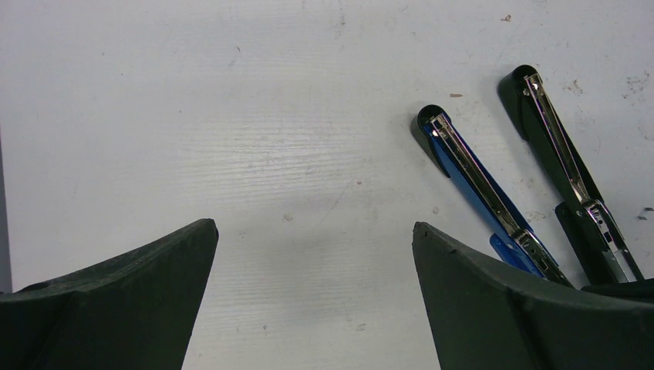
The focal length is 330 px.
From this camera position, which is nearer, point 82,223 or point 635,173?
point 82,223

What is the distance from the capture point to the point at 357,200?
30.3 centimetres

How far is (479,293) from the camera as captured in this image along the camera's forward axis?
85mm

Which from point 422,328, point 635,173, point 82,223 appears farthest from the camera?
point 635,173

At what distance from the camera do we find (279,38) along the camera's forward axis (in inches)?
11.63

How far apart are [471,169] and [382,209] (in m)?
0.084

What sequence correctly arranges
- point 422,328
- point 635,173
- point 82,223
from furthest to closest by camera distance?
point 635,173 > point 422,328 > point 82,223

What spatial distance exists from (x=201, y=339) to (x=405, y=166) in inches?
9.35

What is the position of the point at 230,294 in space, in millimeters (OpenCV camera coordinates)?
(-82, 92, 291)

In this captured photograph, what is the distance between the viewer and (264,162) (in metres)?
0.294

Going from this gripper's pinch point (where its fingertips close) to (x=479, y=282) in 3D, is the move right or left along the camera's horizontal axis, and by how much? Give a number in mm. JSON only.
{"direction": "right", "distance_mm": 45}

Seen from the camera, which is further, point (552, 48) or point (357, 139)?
point (552, 48)

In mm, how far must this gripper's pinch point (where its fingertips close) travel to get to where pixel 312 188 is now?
151

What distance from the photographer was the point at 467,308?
9.1 cm

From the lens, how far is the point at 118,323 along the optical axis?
79 millimetres

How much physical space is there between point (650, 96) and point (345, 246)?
0.347 meters

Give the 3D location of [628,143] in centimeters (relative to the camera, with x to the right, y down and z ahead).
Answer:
(30.7, -4.6, 33.3)

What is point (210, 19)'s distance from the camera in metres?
0.289

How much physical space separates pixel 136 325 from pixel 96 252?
0.787ft

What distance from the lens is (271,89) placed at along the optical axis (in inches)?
11.61

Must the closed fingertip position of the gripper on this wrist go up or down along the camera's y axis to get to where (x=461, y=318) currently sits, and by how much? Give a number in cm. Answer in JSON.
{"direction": "down", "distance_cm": 2.1}

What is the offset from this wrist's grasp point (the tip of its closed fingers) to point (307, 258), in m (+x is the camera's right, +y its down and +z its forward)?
(-0.011, 0.045, 0.149)

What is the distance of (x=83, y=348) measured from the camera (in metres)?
0.068

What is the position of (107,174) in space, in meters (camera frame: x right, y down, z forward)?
(-0.184, -0.012, 0.280)

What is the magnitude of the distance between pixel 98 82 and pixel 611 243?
47.5cm

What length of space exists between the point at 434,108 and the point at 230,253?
0.216 m
